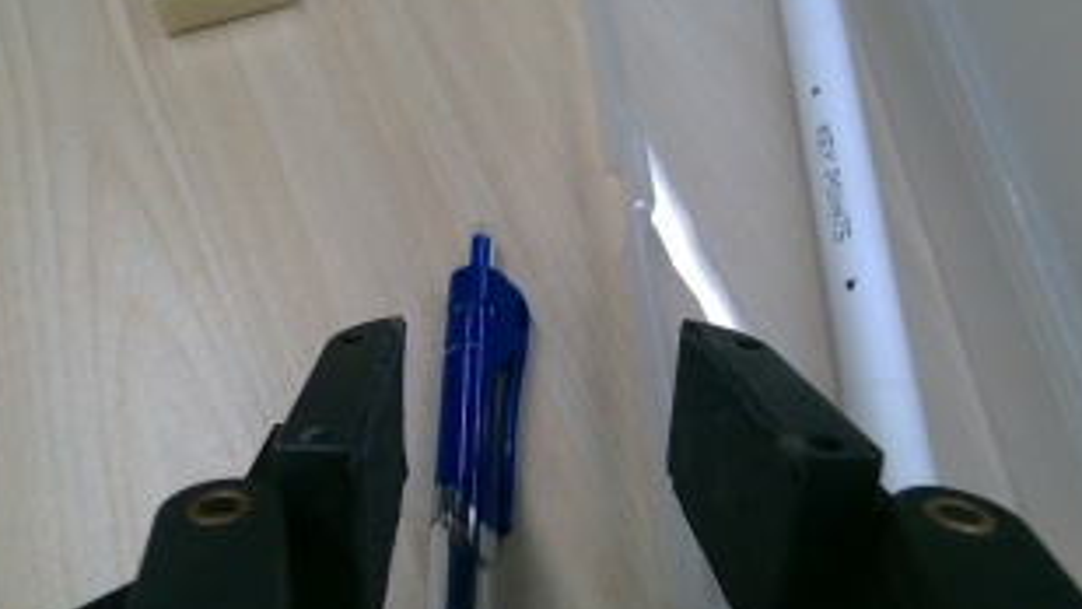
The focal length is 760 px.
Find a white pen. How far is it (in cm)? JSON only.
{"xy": [849, 197], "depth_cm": 15.3}
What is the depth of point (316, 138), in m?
0.172
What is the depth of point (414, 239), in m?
0.162
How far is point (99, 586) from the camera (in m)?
0.133
